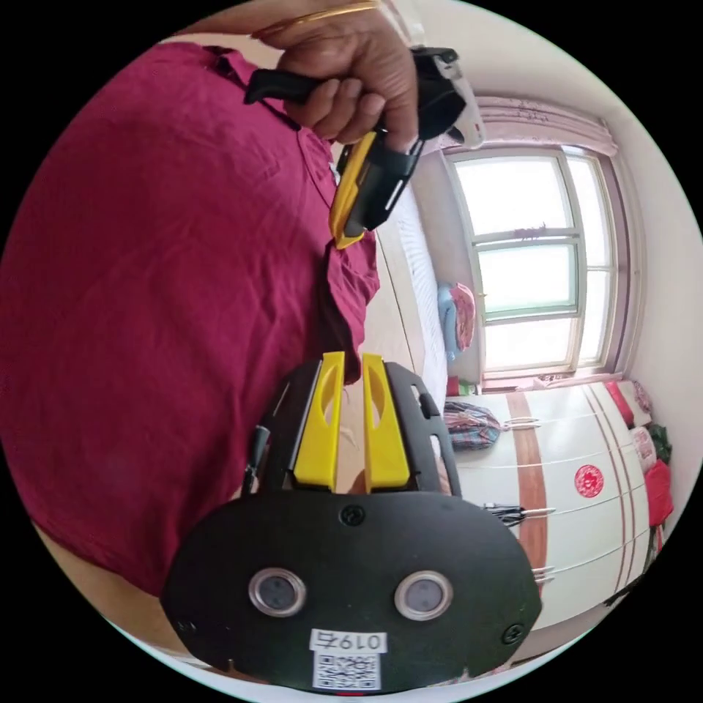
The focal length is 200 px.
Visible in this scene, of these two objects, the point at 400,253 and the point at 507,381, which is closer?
the point at 400,253

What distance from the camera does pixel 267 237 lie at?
9.23 inches

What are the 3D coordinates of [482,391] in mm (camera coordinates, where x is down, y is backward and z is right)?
(700, -3570, 2564)

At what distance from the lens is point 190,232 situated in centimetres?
14.4

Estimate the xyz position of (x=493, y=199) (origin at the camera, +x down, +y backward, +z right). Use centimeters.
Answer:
(-245.6, -219.6, 220.2)

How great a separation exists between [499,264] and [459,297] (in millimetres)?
1393

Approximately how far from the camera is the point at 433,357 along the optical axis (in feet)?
5.61

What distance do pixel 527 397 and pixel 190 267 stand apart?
4408 millimetres

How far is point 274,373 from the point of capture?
238mm

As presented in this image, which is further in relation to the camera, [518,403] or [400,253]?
[518,403]

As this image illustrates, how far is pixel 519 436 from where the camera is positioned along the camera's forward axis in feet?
7.56

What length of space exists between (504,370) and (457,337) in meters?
2.10

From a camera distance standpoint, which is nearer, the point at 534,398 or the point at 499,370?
the point at 534,398

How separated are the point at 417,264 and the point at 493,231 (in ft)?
7.81

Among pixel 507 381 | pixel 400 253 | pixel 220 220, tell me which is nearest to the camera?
pixel 220 220

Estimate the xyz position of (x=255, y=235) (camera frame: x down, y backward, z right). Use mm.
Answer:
(-153, -216, -124)

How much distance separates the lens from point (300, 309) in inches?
11.24

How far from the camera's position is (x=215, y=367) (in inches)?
6.78

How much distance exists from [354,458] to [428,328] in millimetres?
1492

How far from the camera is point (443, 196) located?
2232 mm

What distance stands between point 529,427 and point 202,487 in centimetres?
374.7

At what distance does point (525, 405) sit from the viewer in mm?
2750

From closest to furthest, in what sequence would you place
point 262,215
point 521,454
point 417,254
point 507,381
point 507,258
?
point 262,215 < point 417,254 < point 521,454 < point 507,258 < point 507,381
